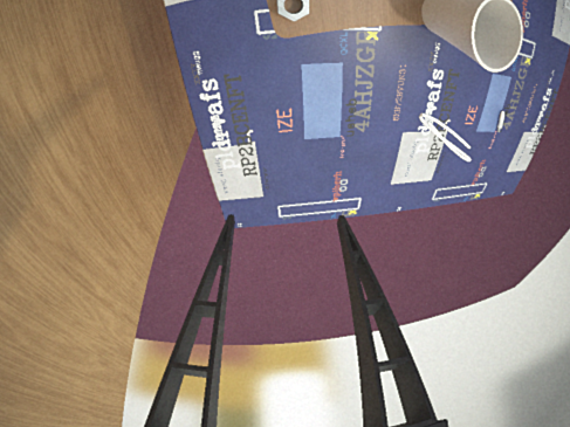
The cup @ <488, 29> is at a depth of 18.2 cm.
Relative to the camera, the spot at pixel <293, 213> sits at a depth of 46.9 cm.
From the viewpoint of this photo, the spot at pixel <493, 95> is 30.6 cm away.
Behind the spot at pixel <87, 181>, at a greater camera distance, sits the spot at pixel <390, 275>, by 211.9 cm.
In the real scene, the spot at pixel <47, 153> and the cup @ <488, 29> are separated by 51.5 cm, point to point.
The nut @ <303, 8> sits 21.3 cm from the camera.
